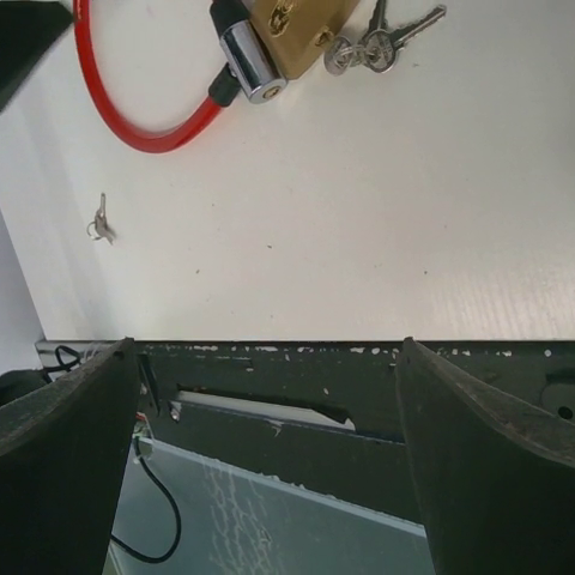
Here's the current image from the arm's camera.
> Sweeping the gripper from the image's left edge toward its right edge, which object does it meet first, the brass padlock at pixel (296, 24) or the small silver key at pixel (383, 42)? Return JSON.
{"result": "the brass padlock"}
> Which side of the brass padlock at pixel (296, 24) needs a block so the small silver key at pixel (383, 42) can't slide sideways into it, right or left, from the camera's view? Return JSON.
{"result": "right"}
